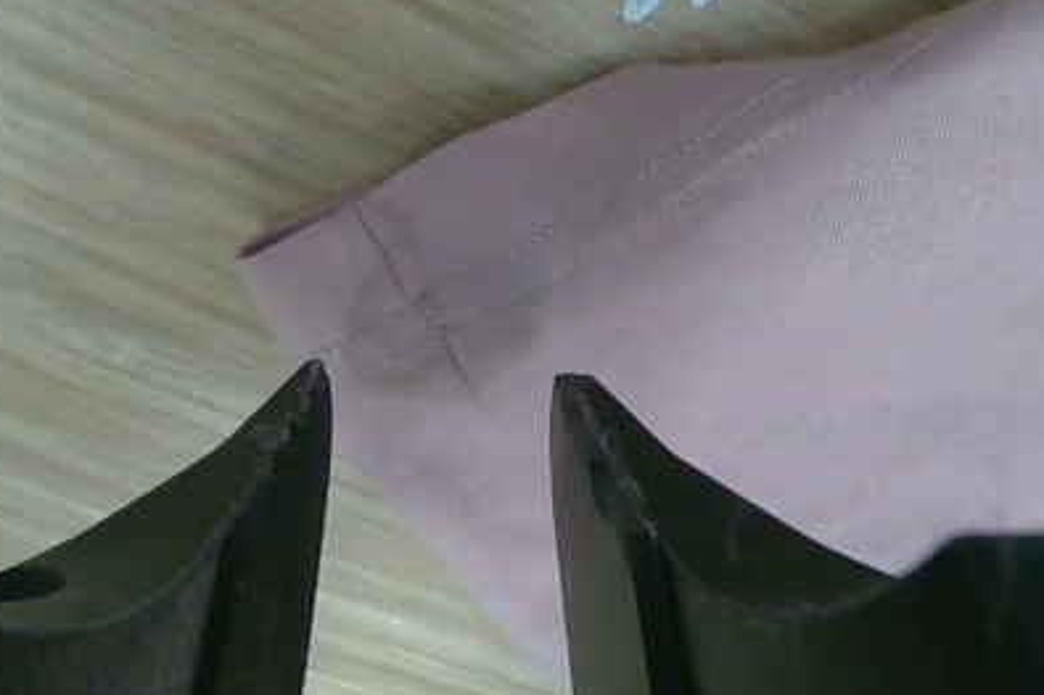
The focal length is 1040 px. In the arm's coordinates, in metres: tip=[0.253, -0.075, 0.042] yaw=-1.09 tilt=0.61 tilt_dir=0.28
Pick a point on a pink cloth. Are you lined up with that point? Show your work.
Pink cloth: at (971, 270)
Spot straight below the gripper: (424, 326)
Gap right in the picture ≈ 0.099 m
Gap up in the picture ≈ 0.007 m
Picture right, in the arm's axes = (cos(yaw), sin(yaw)) = (cos(-1.09), sin(-1.09)) = (0.462, -0.887)
Picture up, in the arm's axes = (-sin(yaw), cos(yaw)) = (0.887, 0.462)
Move = gap right × picture right + gap up × picture up = 0.099 × (0.462, -0.887) + 0.007 × (0.887, 0.462) = (0.052, -0.085) m
Target = tip + move = (0.253, -0.075) + (0.052, -0.085) = (0.305, -0.160) m
Length of the move = √(0.052² + (-0.085)²) = 0.100 m
Lined up (within 0.02 m)? 0.100 ≥ 0.02, so no
